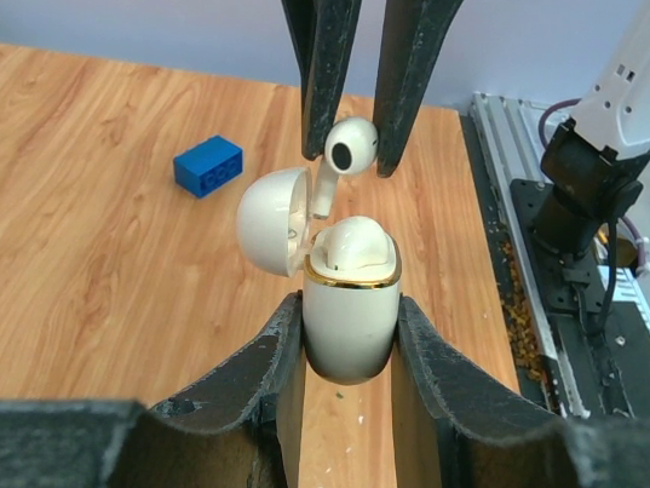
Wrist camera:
- how far away is the domed lid at pixel (x=268, y=219) from the camera in this shot
I need it in cm.
- 11.3cm
- Can you estimate how long the blue brick at pixel (x=208, y=165) is, in cm?
- 7.5cm
- The blue brick at pixel (x=208, y=165): how wide, in cm?
- 5.2cm
- Between the blue brick at pixel (x=208, y=165) and the domed lid at pixel (x=268, y=219), what's the distance, in cm?
- 45.2cm
